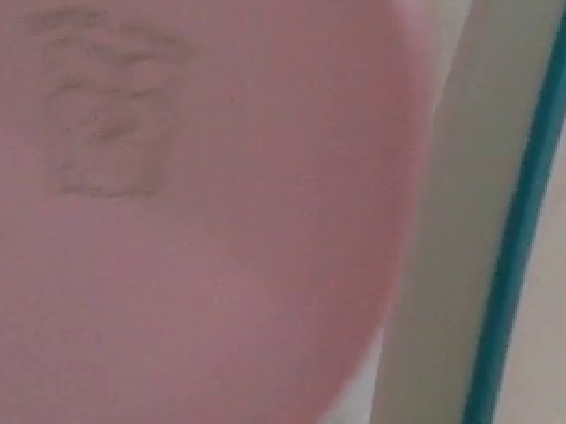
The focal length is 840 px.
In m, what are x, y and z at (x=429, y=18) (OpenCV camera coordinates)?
(0.052, -0.069, 0.299)

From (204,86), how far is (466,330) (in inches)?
7.59

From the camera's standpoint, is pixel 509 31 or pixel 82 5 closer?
pixel 509 31

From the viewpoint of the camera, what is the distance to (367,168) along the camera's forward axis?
11.13 inches

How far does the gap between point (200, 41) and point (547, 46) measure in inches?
7.43

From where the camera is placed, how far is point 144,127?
233 millimetres

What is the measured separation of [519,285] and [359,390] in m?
0.255

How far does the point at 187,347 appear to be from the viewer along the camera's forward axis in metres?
0.247

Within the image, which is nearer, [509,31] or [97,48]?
[509,31]

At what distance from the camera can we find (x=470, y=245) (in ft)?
0.198

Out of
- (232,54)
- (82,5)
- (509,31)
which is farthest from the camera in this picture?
(232,54)

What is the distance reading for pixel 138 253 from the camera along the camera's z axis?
0.238 metres

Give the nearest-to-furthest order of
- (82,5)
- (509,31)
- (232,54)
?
1. (509,31)
2. (82,5)
3. (232,54)

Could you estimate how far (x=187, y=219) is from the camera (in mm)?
246

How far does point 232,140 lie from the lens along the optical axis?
0.827 feet

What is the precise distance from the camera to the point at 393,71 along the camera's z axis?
11.28 inches

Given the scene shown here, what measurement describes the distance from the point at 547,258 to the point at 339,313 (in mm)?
169

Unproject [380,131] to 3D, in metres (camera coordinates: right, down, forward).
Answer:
(0.033, -0.027, 0.285)

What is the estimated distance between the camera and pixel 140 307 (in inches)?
9.48

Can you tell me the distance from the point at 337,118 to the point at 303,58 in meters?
0.023

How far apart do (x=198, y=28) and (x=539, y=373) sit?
16.5 centimetres

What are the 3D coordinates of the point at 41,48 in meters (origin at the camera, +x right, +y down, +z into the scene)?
(-0.056, -0.039, 0.213)

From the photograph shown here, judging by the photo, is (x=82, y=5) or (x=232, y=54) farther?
(x=232, y=54)
